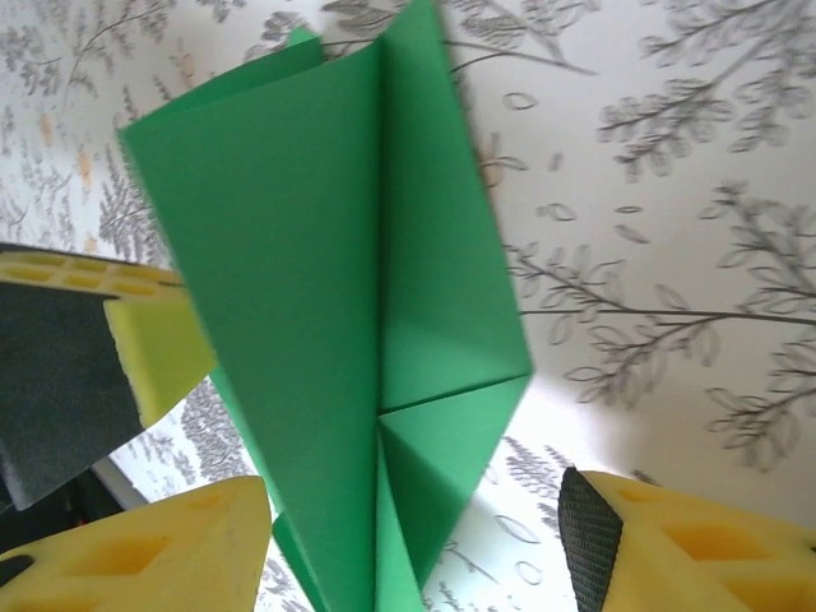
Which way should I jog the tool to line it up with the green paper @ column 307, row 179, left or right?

Left

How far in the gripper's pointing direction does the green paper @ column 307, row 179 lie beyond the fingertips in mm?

24 mm

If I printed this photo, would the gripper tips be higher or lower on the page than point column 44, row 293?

Lower

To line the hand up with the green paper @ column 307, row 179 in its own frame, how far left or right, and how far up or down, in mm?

Left 20 mm / up 54 mm

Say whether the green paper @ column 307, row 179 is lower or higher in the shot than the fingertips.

Higher

